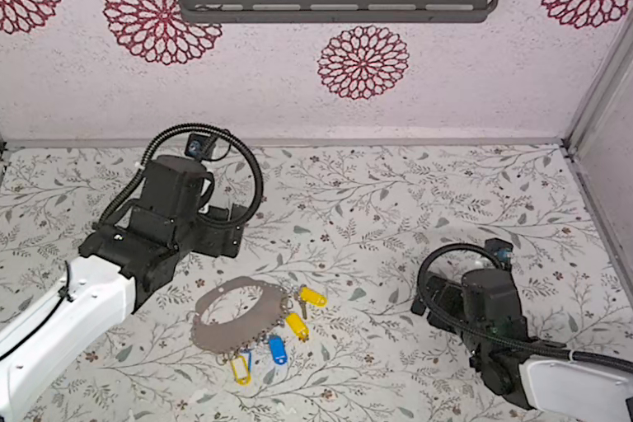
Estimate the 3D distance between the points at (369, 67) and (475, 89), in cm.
21.8
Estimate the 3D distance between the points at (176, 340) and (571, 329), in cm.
62.9
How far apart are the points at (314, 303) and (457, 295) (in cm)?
24.4
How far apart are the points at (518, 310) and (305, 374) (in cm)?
33.9
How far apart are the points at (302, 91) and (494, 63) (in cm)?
36.4
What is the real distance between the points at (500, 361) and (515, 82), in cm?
67.0
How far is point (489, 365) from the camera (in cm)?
70.8
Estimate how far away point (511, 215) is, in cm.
112.5
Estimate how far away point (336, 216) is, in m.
1.127
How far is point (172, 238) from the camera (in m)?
0.659
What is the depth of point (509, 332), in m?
0.731
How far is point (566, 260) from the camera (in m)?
1.068
